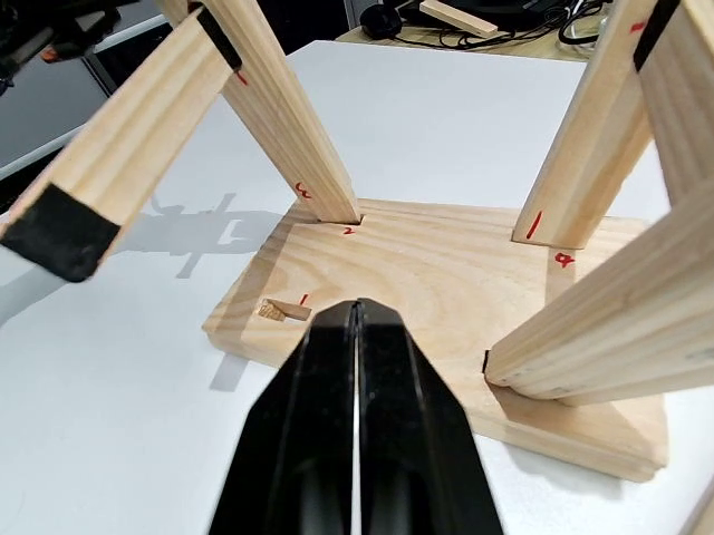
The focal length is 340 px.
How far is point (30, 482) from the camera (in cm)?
20.8
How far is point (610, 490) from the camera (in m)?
0.14
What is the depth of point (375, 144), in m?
0.36
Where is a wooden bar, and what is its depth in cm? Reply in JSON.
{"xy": [604, 136], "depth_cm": 14.3}
